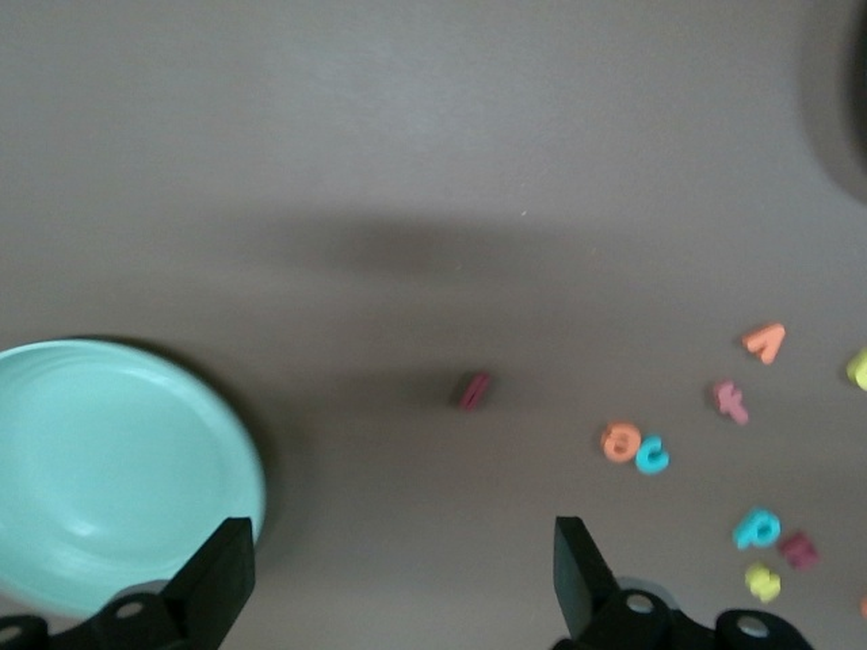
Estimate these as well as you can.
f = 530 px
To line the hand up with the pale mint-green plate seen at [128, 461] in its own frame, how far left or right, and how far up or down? left by 193 mm and down by 38 mm
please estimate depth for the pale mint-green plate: around 341 mm
